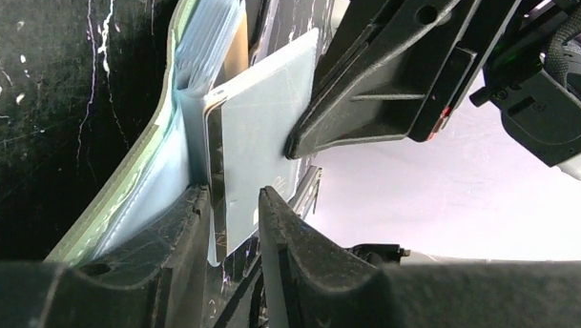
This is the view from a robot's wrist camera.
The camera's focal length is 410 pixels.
[request] Need to know if point (337, 91) is further from the camera than point (517, 88).
[reply] Nope.
[request] Need to know if point (539, 108) is further from the camera than point (208, 224).
[reply] Yep.
[request] Need to know if point (93, 45) is further from the camera than point (215, 281).
[reply] Nope.
[request] distance camera point (263, 229)
I need it in mm.
[reply] 117
